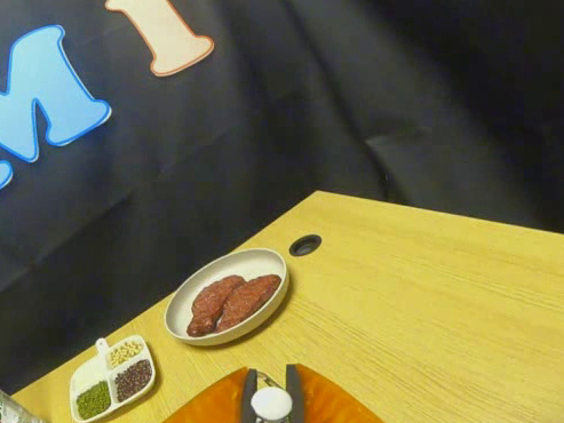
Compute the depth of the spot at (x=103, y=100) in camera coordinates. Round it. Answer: approximately 67 centimetres
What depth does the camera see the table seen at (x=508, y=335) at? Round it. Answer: approximately 25 centimetres
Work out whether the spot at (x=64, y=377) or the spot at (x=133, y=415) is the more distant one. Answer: the spot at (x=64, y=377)
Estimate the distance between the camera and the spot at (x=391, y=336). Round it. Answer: approximately 32 centimetres
